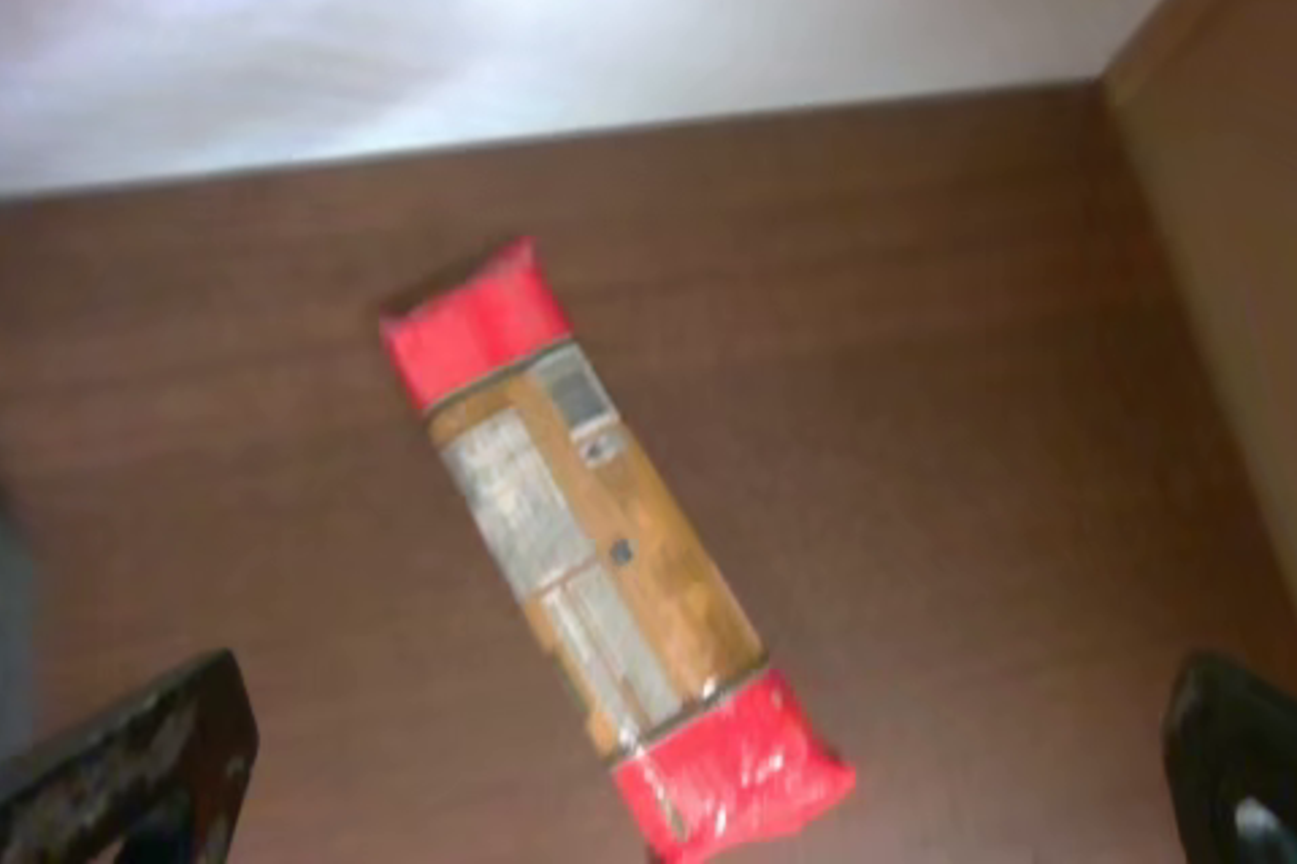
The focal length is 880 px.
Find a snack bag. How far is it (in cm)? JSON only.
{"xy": [729, 773], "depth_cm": 38.1}
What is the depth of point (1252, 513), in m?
0.482
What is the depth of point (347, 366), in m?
0.443
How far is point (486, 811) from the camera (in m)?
0.391
